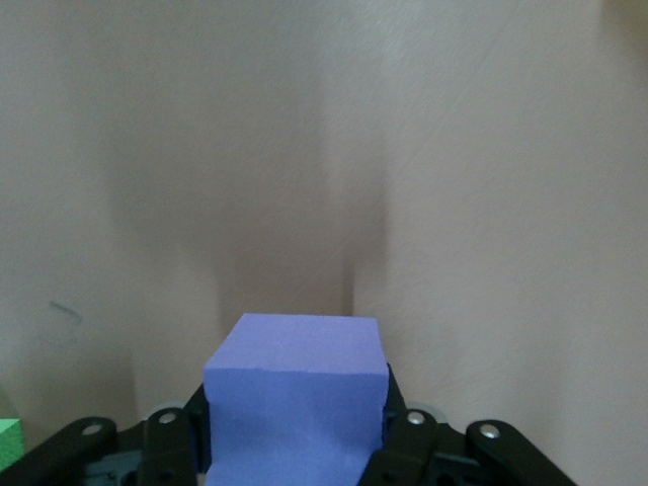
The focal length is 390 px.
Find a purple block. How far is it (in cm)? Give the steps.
Position in the image: (296, 384)
Endpoints: (208, 399), (385, 399)
Size in the image = 385 - 208 = 177 px
True size ≈ 5.6 cm
Distance = focal length × true size / size in the image = 390 × 5.6 / 177 = 12.3 cm
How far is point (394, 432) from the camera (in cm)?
10.7
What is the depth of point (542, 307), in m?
0.214
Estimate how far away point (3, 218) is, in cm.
21.2
